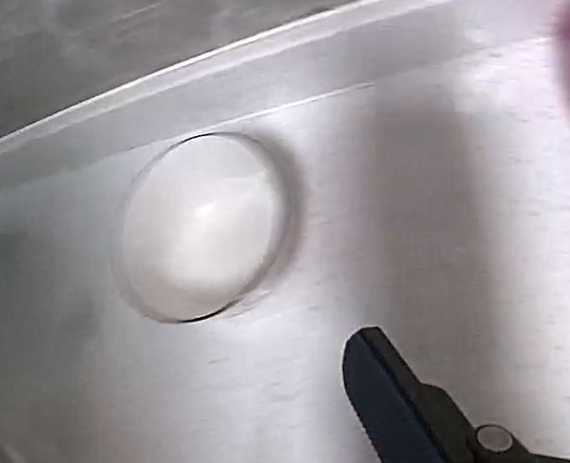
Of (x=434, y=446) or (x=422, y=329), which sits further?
(x=422, y=329)

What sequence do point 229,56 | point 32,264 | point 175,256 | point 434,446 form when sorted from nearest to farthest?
point 434,446 → point 229,56 → point 175,256 → point 32,264

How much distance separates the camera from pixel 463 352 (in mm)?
249

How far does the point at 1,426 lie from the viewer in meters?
0.360

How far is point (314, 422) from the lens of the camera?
0.268m

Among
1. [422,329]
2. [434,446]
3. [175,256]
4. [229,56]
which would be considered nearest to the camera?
[434,446]

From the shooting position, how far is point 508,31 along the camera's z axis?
27.2cm

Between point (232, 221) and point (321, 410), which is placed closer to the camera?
point (321, 410)

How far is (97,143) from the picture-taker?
1.241 ft

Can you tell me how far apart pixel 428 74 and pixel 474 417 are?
0.662ft

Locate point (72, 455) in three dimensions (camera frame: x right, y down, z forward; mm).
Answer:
(-148, 170, 324)

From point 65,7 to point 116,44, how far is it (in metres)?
0.044

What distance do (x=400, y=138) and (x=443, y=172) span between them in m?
0.036

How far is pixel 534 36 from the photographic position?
274 millimetres

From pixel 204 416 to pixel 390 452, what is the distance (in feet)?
0.740

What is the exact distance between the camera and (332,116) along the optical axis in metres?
0.325

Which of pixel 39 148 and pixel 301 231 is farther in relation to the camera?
pixel 39 148

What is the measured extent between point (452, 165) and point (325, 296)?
0.105 meters

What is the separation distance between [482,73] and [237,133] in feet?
0.569

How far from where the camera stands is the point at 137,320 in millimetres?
339

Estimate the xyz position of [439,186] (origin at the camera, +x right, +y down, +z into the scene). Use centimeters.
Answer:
(9.0, -2.4, 28.1)

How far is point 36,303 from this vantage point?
0.390 metres

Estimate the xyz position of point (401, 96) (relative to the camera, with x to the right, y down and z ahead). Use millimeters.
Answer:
(77, -83, 308)
